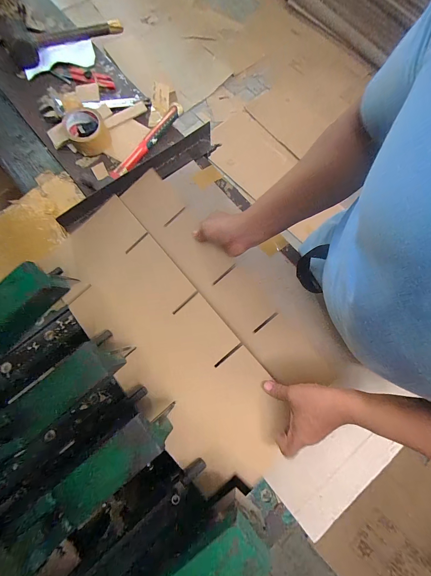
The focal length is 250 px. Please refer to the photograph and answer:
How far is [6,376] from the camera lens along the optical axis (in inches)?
20.55

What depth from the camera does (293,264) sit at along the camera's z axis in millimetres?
585

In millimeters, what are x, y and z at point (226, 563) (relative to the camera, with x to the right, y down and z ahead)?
(14, 357, 320)

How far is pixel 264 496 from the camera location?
0.48m

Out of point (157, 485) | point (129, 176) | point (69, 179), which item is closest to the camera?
point (157, 485)

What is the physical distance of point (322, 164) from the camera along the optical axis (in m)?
0.40

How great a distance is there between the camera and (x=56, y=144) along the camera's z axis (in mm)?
647

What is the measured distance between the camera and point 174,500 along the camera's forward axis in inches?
15.67

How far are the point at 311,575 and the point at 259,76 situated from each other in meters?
3.22

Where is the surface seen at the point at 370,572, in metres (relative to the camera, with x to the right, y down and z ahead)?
(0.784, 1.438, 1.253)

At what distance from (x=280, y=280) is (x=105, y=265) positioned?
45.6 centimetres

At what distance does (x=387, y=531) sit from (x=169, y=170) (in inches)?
74.73

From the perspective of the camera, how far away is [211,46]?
2.11 meters

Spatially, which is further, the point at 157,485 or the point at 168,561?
the point at 157,485

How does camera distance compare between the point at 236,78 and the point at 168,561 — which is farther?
the point at 236,78

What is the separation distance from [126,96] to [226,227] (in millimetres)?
535

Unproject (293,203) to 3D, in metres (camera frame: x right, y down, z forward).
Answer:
(0.134, -0.145, 0.426)

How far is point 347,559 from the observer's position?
126.5cm

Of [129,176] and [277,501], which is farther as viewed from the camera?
[129,176]

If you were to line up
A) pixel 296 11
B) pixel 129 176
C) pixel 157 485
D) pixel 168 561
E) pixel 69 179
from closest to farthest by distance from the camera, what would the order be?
1. pixel 168 561
2. pixel 157 485
3. pixel 129 176
4. pixel 69 179
5. pixel 296 11

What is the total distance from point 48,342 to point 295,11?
8.044 ft

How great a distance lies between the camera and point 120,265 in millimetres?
678

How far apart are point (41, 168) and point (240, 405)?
86.6 centimetres
